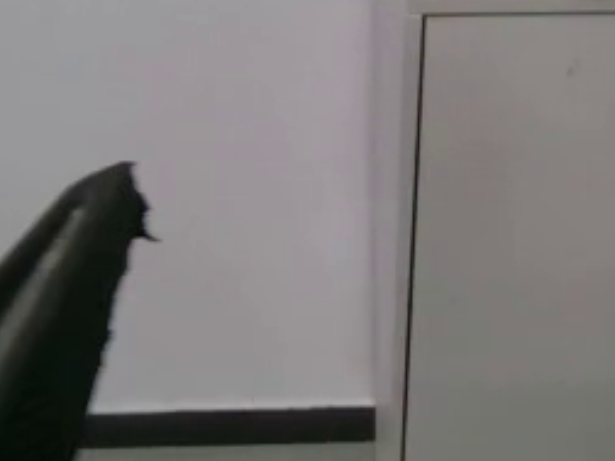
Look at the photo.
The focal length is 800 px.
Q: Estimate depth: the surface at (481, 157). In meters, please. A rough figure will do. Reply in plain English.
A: In this image, the depth of the surface at (481, 157) is roughly 0.40 m.
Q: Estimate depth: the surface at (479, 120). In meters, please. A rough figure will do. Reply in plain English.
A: In this image, the depth of the surface at (479, 120) is roughly 0.38 m.
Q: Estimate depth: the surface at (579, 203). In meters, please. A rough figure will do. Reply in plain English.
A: In this image, the depth of the surface at (579, 203) is roughly 0.42 m.
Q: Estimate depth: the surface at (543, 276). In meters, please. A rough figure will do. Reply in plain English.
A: In this image, the depth of the surface at (543, 276) is roughly 0.45 m.
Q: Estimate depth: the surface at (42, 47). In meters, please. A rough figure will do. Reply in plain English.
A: In this image, the depth of the surface at (42, 47) is roughly 0.62 m.
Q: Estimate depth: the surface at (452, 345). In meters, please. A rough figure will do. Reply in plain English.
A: In this image, the depth of the surface at (452, 345) is roughly 0.49 m.
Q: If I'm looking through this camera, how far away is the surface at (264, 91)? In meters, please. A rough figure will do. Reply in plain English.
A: From the lens, the surface at (264, 91) is about 0.64 m away.
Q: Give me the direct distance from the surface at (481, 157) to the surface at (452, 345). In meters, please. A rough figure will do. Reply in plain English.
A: The distance separating the surface at (481, 157) and the surface at (452, 345) is roughly 0.14 m.
